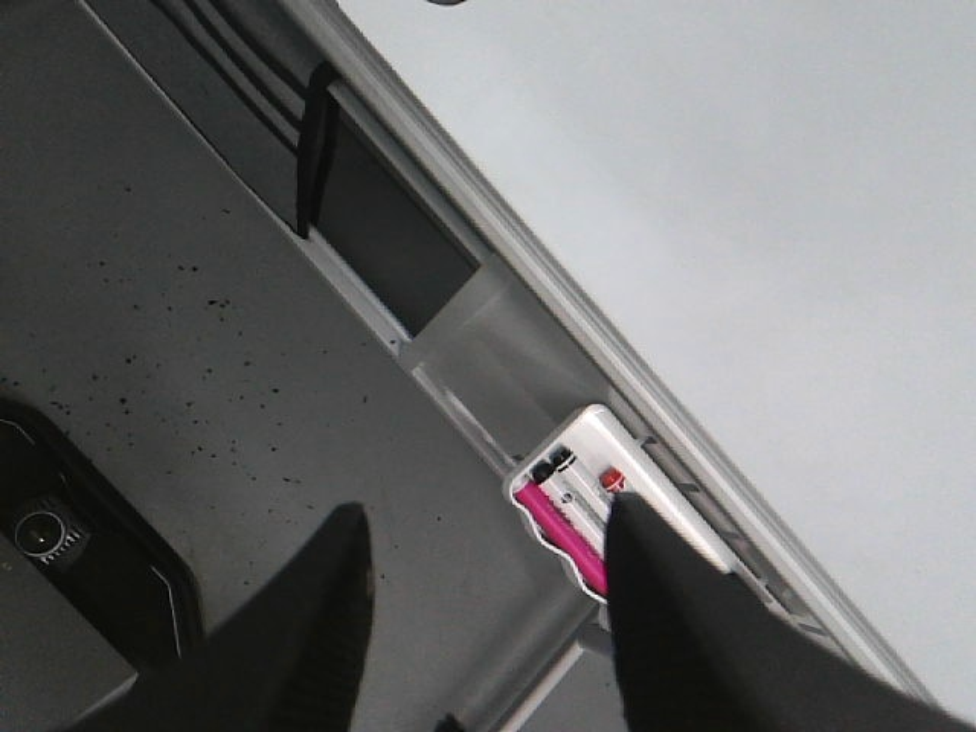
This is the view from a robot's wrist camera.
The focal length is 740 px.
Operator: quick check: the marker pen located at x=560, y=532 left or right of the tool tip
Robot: right
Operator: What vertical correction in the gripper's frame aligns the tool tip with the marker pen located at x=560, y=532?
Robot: 19.4 cm down
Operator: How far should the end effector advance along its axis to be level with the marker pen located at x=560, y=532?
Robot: 28.8 cm
